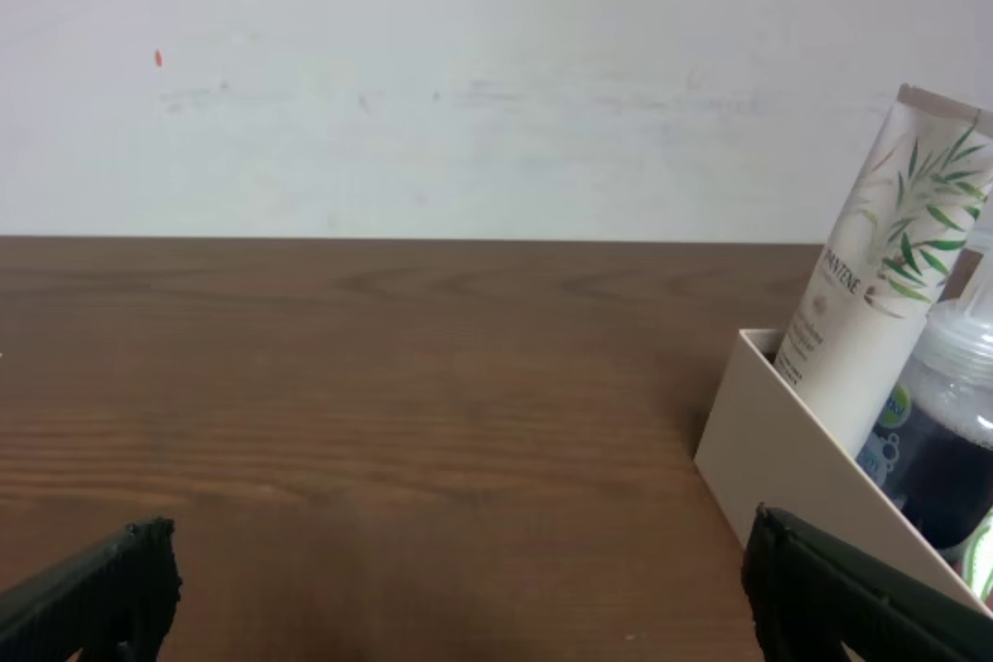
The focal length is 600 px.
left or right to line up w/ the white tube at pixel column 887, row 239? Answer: Right.
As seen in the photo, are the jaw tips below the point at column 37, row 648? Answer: No.
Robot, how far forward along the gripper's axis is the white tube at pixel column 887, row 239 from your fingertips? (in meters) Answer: About 0.148 meters, forward only.
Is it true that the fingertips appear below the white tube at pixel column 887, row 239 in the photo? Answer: Yes.
